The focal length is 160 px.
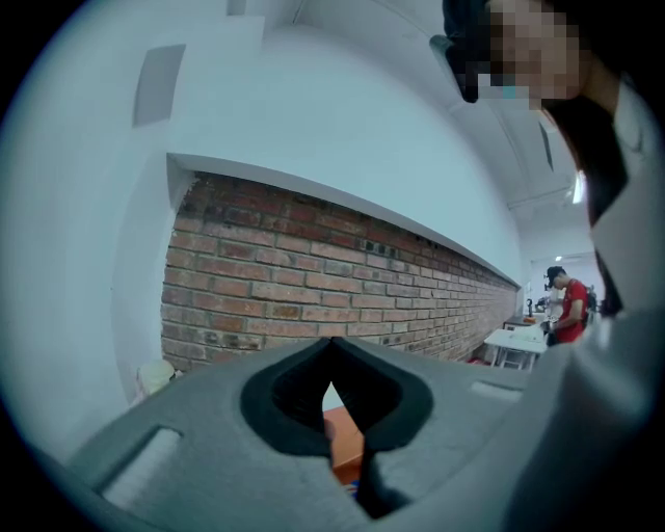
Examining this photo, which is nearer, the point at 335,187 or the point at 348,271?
the point at 335,187

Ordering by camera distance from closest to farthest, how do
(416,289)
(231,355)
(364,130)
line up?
(231,355) → (364,130) → (416,289)

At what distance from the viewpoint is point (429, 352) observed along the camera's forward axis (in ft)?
2.661

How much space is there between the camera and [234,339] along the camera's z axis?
43.4 centimetres

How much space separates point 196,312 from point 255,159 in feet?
1.609

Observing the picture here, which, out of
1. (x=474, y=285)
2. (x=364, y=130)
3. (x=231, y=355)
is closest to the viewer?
(x=231, y=355)

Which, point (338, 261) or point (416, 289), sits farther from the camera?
point (416, 289)

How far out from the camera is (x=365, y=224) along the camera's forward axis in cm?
66.3

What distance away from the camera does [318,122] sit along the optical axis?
436 mm

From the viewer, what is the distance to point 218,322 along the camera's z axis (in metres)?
0.419

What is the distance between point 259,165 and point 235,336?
52.0 cm

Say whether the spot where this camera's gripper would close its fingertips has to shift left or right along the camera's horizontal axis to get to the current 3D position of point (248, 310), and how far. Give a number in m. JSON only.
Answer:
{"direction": "left", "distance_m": 0.279}

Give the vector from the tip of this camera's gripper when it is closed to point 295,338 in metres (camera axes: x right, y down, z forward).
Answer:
(-0.138, 0.207, 0.404)

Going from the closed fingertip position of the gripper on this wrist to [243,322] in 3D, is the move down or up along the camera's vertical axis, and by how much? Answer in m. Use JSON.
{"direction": "down", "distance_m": 0.136}

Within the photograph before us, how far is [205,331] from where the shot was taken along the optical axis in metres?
0.398

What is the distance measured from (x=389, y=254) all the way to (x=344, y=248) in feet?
0.774

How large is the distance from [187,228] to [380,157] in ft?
2.444

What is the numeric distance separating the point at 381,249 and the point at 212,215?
0.678 metres

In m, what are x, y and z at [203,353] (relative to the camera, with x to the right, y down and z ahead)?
(-0.424, 0.294, 0.385)

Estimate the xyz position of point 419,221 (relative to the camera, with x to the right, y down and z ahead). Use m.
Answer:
(0.364, -0.180, 0.599)

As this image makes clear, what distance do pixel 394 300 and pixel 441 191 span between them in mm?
648

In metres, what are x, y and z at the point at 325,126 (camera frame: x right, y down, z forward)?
(-0.024, -0.488, 0.447)

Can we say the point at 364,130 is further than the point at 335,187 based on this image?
Yes

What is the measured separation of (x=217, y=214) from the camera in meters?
0.439

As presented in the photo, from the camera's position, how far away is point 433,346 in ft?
2.721

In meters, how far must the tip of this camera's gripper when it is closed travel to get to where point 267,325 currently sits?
0.460

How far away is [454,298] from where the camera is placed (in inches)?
37.39
